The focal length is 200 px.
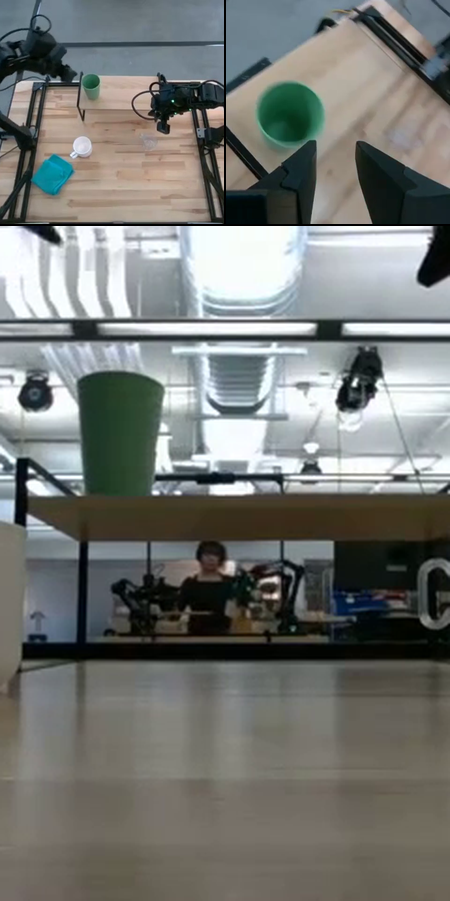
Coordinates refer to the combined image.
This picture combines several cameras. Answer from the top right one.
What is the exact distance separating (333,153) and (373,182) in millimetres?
454

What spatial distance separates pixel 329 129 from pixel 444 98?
0.538m

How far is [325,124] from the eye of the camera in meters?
0.389

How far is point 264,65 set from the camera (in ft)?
3.133

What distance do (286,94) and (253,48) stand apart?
4.714 ft

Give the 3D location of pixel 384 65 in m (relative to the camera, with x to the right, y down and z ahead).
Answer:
(0.112, -0.112, 0.502)

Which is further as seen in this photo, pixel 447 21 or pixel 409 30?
pixel 447 21

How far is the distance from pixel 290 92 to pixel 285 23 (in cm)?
163.8

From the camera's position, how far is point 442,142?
0.674m

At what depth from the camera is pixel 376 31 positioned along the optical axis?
743mm

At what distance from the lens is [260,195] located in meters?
0.033

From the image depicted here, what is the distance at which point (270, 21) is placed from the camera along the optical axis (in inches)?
64.70

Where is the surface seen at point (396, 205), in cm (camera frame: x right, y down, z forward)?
(1.8, 3.0, 6.5)

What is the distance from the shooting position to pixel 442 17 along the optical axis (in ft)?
8.128

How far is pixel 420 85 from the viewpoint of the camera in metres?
0.734

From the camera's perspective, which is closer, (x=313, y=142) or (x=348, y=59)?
(x=313, y=142)

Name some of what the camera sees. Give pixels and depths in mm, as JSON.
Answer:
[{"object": "green cup", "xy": [289, 115], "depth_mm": 338}]

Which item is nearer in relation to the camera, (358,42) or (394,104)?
(358,42)
